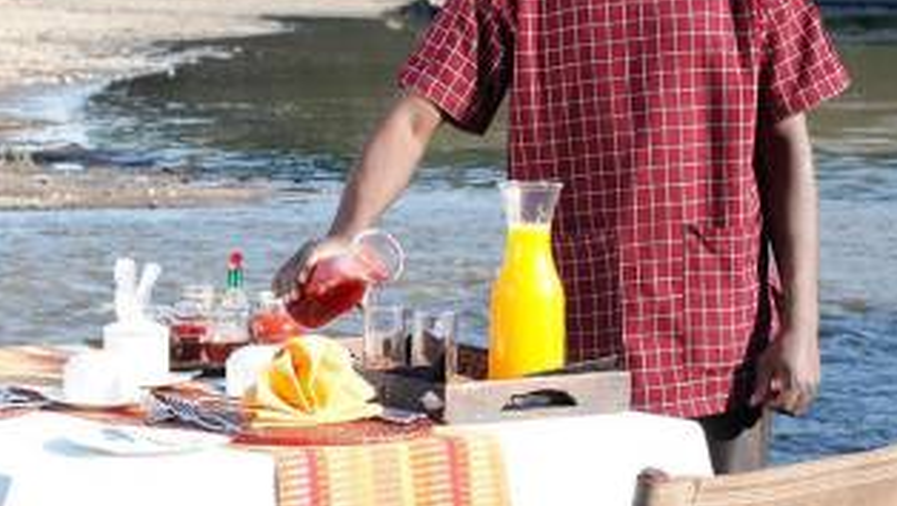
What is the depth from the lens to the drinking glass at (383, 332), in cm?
373.8
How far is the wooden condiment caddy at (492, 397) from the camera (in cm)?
356.2
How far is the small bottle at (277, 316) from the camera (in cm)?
393.6
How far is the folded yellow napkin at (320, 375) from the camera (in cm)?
346.9
